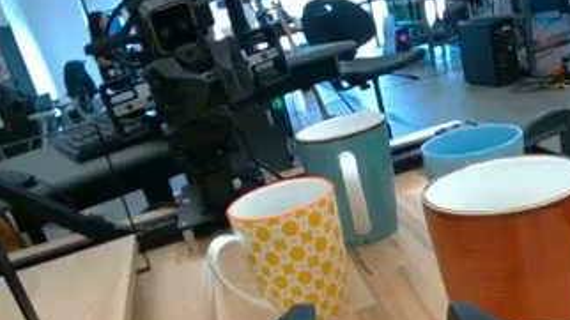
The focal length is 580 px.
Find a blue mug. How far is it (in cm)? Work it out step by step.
Position in the image: (344, 144)
Endpoints: (338, 118), (363, 243)
Size in pixels = √((363 − 338)² + (243 − 118)²) = 127 px
Real size ≈ 12.9 cm
Depth = focal length × real size ÷ size in pixels = 580 × 12.9 ÷ 127 = 58.9 cm
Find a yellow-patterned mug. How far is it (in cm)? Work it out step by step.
Position in the image: (285, 214)
Endpoints: (207, 251), (344, 251)
Size in pixels = 344 − 207 = 137 px
Real size ≈ 10.4 cm
Depth = focal length × real size ÷ size in pixels = 580 × 10.4 ÷ 137 = 44.0 cm
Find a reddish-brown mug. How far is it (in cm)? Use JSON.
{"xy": [508, 204], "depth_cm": 30.8}
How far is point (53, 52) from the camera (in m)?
4.34
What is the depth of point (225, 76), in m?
0.54
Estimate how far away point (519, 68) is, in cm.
440.2
